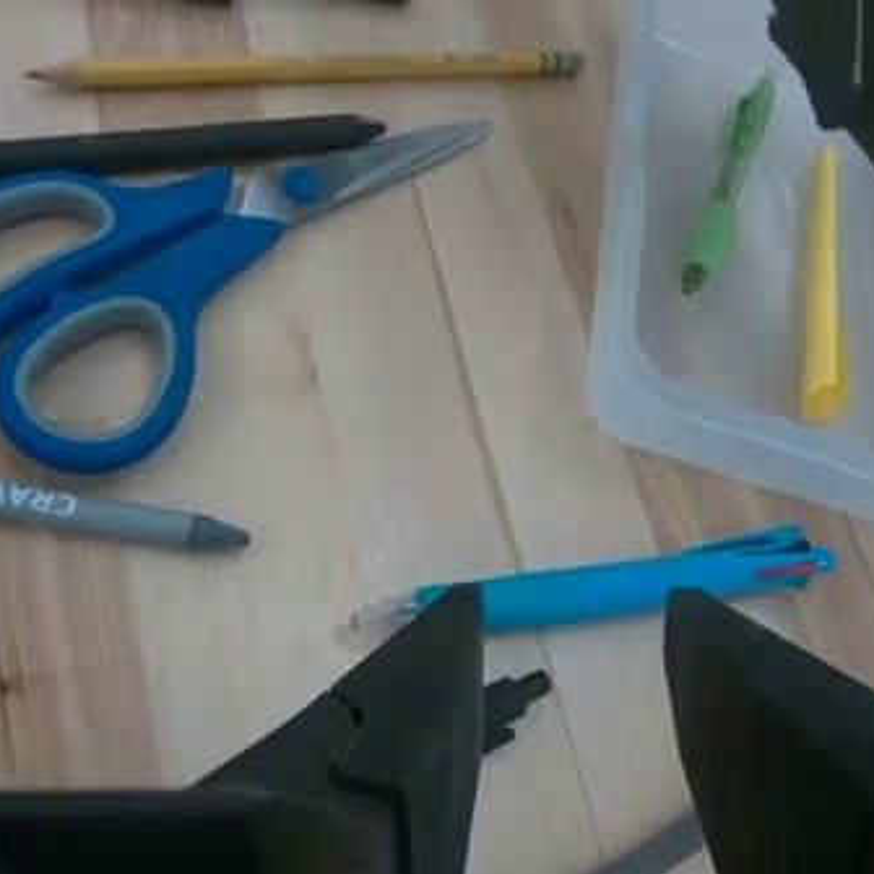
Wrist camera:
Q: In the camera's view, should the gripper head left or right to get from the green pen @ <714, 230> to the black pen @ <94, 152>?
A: Left.
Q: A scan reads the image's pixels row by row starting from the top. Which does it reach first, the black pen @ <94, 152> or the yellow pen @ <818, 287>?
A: The black pen.
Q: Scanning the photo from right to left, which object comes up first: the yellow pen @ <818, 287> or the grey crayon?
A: The yellow pen.
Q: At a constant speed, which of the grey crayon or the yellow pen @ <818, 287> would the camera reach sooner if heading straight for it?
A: The grey crayon.
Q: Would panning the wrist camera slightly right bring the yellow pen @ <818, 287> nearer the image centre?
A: Yes.
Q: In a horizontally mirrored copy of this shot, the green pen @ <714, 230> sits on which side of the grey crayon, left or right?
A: Left.
